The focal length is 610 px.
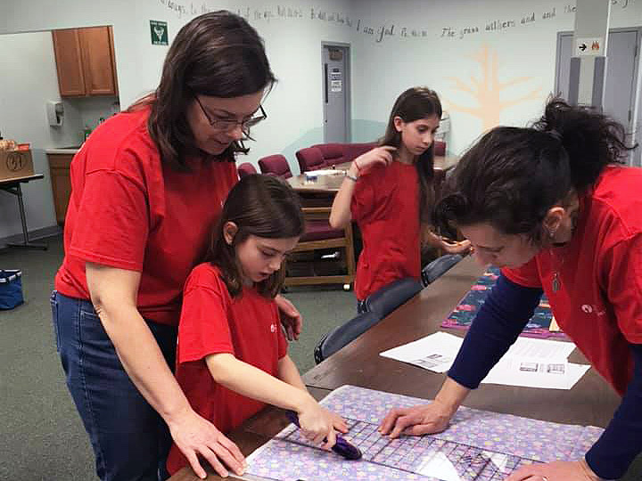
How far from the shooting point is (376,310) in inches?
79.4

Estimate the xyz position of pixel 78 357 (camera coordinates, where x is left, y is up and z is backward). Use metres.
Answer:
(0.50, -0.24, -1.25)

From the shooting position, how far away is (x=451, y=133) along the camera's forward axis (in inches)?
319

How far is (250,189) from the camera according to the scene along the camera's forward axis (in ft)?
4.27

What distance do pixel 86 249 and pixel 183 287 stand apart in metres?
0.26

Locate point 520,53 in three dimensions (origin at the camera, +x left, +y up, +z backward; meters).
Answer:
(-2.47, 2.32, -7.54)

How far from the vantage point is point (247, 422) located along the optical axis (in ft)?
4.06

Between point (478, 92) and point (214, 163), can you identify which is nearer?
point (214, 163)

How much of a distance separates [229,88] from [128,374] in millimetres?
554

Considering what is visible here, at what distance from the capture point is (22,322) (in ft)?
13.1

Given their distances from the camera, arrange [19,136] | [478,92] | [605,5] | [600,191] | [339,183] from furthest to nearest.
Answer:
[478,92]
[19,136]
[339,183]
[605,5]
[600,191]

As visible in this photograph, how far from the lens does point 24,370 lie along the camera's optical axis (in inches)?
129

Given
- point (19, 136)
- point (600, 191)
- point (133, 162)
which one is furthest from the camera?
point (19, 136)

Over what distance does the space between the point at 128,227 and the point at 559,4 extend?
743cm

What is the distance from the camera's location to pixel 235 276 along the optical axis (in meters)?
1.28

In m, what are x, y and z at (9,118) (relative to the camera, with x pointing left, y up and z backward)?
(3.17, 1.24, -6.18)

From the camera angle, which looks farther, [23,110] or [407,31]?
[407,31]

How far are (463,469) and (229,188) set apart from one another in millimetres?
772

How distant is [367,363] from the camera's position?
1.54 m

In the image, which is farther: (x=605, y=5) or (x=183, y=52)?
(x=605, y=5)

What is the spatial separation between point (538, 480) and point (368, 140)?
26.0ft

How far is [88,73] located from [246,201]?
5981mm

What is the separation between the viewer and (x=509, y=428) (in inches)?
46.6
